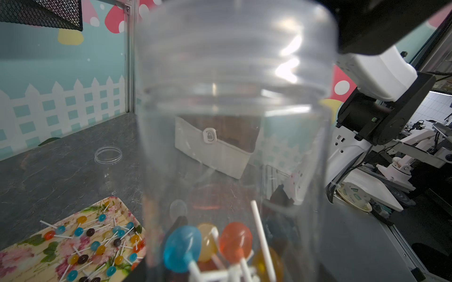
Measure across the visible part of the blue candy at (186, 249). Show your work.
Real size ≈ 1.7 cm
Edge pixels: (164, 246), (200, 252)
Size in the image = √((200 − 164)² + (252 − 246)²) = 36 px
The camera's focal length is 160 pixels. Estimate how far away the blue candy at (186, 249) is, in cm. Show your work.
Distance = focal length × real size ÷ size in the image = 160 × 1.7 ÷ 36 = 7.6 cm
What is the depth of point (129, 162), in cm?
40.5
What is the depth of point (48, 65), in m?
0.386
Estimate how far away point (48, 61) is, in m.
0.383
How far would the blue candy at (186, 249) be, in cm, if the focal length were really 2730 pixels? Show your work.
Distance = focal length × real size ÷ size in the image = 2730 × 1.7 ÷ 36 = 128.9 cm
